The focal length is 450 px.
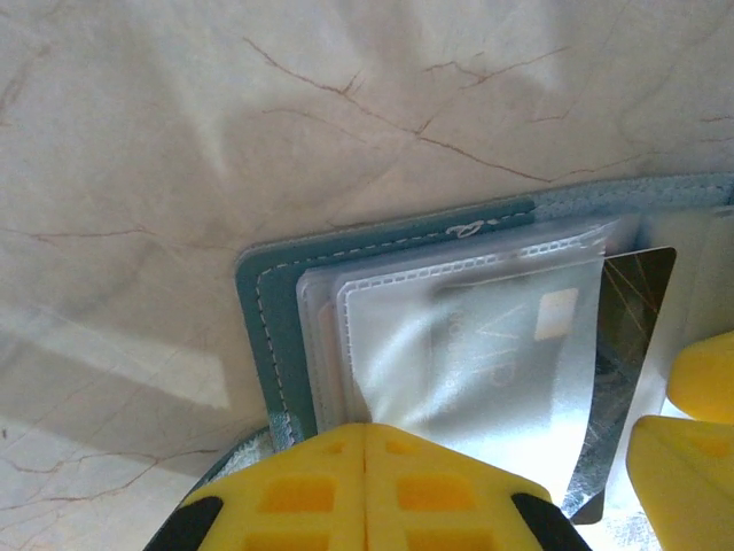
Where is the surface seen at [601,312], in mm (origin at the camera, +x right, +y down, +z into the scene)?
(50, 7, 92)

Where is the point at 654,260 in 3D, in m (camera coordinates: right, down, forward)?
(0.060, -0.003, 0.091)

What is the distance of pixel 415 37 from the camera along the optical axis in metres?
0.070

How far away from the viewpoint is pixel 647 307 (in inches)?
3.76

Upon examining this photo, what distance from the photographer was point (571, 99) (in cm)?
8.2

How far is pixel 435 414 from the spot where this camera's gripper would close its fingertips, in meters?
0.016

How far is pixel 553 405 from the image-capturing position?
9.9cm

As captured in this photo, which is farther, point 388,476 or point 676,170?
point 676,170

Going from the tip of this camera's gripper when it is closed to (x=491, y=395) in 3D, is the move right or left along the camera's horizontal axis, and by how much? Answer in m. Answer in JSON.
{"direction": "right", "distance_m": 0.026}

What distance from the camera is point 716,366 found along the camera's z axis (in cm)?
9.5

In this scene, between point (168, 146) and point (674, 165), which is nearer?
point (168, 146)

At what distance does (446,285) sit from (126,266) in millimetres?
54

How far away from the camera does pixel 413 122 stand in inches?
3.00

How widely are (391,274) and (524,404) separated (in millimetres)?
45

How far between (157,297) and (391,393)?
0.046 m

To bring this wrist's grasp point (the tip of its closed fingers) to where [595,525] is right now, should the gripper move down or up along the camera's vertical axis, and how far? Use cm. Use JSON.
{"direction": "down", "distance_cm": 3.7}

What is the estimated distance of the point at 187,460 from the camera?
9.5 cm

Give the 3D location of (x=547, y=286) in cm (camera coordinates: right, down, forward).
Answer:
(3.6, 0.2, 8.6)

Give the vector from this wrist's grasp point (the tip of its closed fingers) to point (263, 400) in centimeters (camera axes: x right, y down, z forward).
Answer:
(-2.1, -1.0, 0.0)

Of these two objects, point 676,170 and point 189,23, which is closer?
point 189,23

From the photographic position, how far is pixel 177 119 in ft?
0.217

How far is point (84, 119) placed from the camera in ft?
0.206

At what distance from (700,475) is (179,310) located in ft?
0.291

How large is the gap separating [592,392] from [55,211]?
0.360 ft
